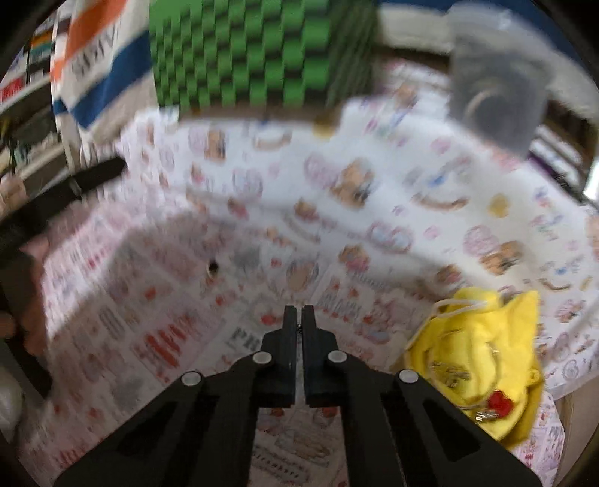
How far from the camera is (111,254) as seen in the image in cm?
21.0

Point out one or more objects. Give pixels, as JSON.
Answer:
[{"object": "yellow pouch", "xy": [483, 360]}]

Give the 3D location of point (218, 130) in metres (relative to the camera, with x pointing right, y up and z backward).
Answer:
(-0.071, 0.110, -0.177)

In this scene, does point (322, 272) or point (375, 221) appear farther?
point (322, 272)

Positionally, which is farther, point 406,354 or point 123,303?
point 123,303

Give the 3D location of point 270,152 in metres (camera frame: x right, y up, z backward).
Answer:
(-0.022, 0.080, -0.170)

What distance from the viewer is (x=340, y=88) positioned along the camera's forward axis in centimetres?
11.7

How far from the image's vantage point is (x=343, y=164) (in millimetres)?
149

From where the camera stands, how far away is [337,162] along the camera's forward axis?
150mm

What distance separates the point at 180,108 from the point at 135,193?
262 millimetres

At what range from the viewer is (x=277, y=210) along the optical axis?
0.686 feet

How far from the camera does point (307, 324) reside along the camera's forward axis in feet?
0.342

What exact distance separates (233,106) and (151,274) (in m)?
0.173

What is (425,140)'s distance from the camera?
0.368ft

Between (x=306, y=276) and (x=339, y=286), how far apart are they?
1.21 inches

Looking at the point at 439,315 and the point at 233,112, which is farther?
the point at 233,112

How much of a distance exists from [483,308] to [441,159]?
97mm

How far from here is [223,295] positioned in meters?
0.186
